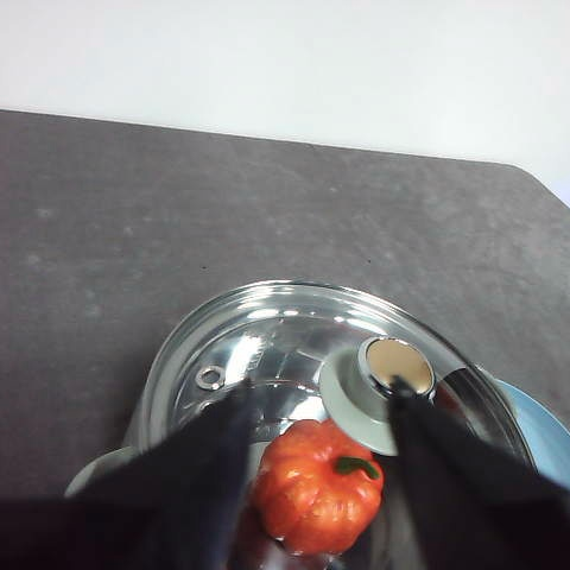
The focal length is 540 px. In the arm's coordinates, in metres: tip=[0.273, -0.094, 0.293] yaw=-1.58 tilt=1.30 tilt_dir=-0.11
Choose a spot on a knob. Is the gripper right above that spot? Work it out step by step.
Knob: pixel (380, 378)
Where the gripper would land: below the picture
Error right in the picture ≈ 0.061 m
Error up in the picture ≈ 0.099 m
Picture right, in the arm's axes = (cos(yaw), sin(yaw)) = (cos(-1.58), sin(-1.58)) = (-0.009, -1.000)
Picture up, in the arm's axes = (-sin(yaw), cos(yaw)) = (1.000, -0.009)
Move = error right * picture right + error up * picture up = 0.061 * (-0.009, -1.000) + 0.099 * (1.000, -0.009) = (0.098, -0.062) m
Target = tip + move = (0.273, -0.094) + (0.098, -0.062) = (0.371, -0.156) m
Length of the move = sqrt(0.098^2 + (-0.062)^2) = 0.116 m
Lined up (within 0.02 m)? 0.116 >= 0.02, so no
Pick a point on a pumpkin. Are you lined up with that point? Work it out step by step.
Pumpkin: pixel (317, 485)
Where the gripper would land: below the picture
Error right in the picture ≈ 0.055 m
Error up in the picture ≈ 0.089 m
Picture right, in the arm's axes = (cos(yaw), sin(yaw)) = (cos(-1.58), sin(-1.58)) = (-0.009, -1.000)
Picture up, in the arm's axes = (-sin(yaw), cos(yaw)) = (1.000, -0.009)
Move = error right * picture right + error up * picture up = 0.055 * (-0.009, -1.000) + 0.089 * (1.000, -0.009) = (0.089, -0.056) m
Target = tip + move = (0.273, -0.094) + (0.089, -0.056) = (0.362, -0.150) m
Length of the move = sqrt(0.089^2 + (-0.056)^2) = 0.105 m
Lined up (within 0.02 m)? 0.105 >= 0.02, so no
